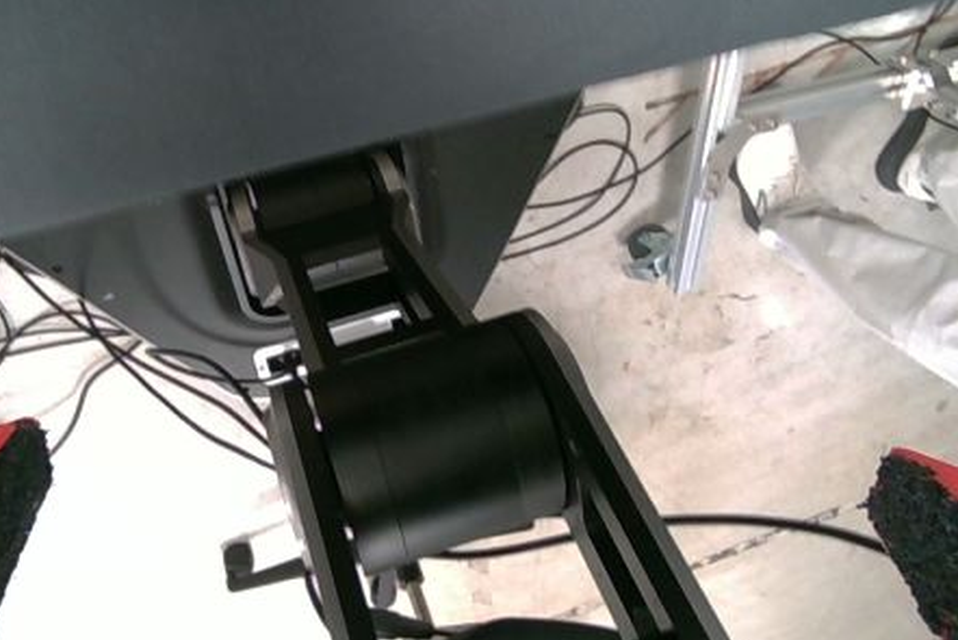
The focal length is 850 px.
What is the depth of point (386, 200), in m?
0.759
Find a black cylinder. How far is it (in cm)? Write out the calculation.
Location: (441, 437)
Opposite edges: (334, 474), (548, 408)
Span in pixels = √((548 - 334)² + (474 - 408)²) = 224 px
Real span ≈ 11.9 cm
Depth = focal length · real span / span in pixels = 850 · 11.9 / 224 = 45.2 cm
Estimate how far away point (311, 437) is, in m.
0.446
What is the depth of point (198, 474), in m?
1.382
